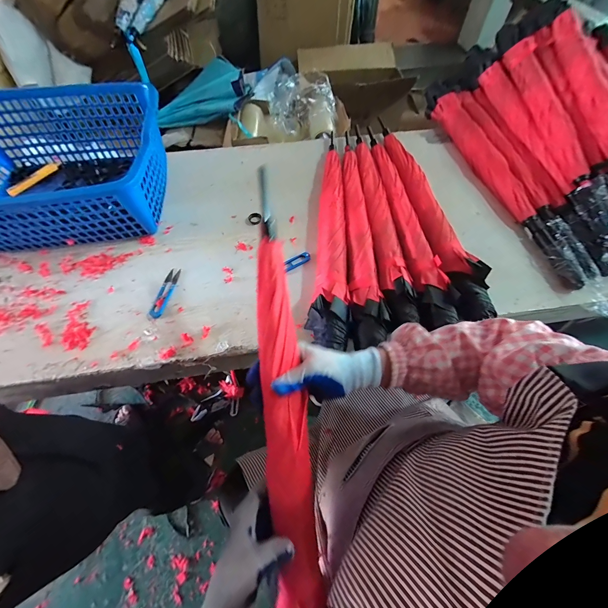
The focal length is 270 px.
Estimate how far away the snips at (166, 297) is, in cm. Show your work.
Endpoints: (179, 269), (154, 318)
Real span ~ 11.4 cm
Span in pixels = sqrt((179 - 154)**2 + (318 - 269)**2) = 55 px
Distance = focal length * real span / span in pixels = 270 * 11.4 / 55 = 56.0 cm
